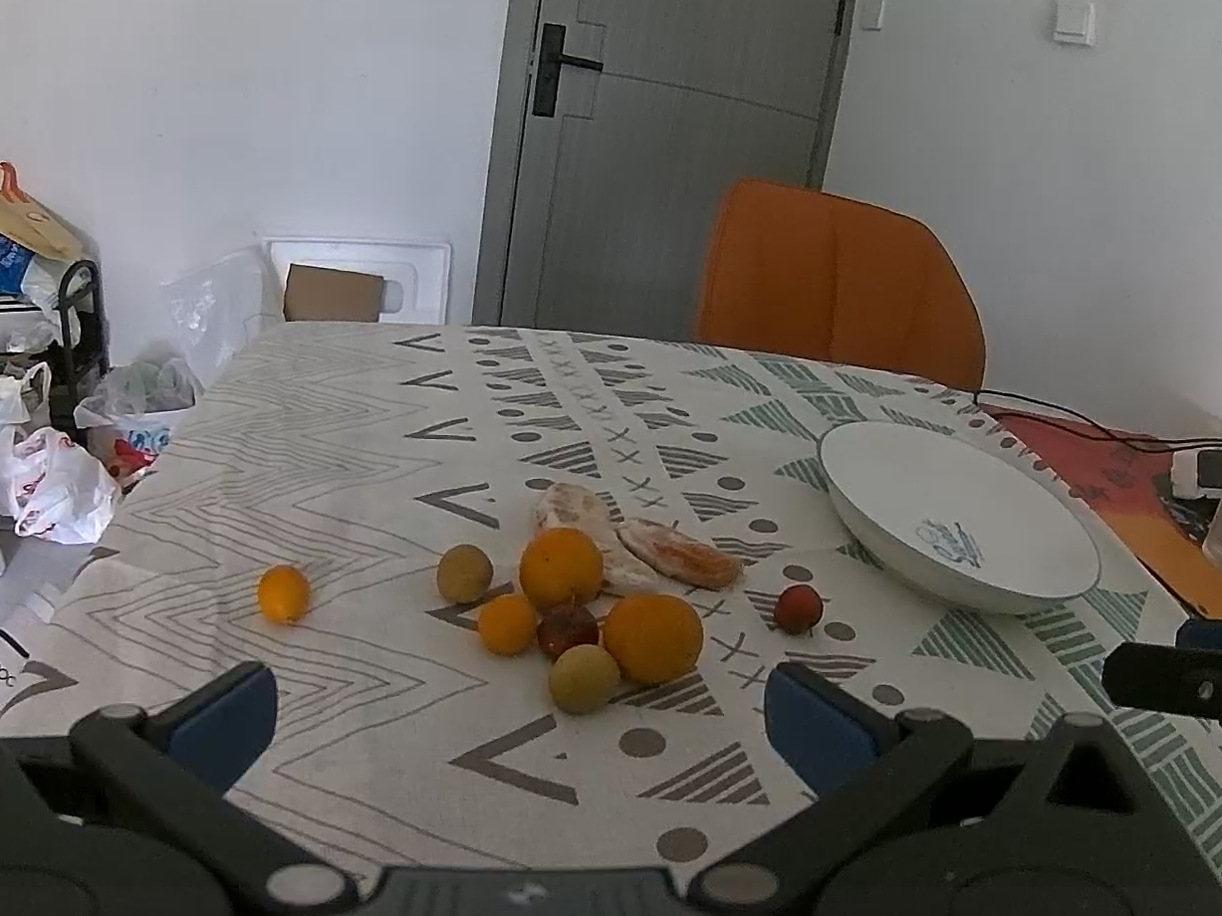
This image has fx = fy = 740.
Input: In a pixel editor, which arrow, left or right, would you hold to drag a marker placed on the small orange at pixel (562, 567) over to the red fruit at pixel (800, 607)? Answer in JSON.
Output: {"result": "right"}
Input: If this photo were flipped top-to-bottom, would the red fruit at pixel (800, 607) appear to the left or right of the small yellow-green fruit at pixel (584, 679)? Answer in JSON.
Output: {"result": "right"}
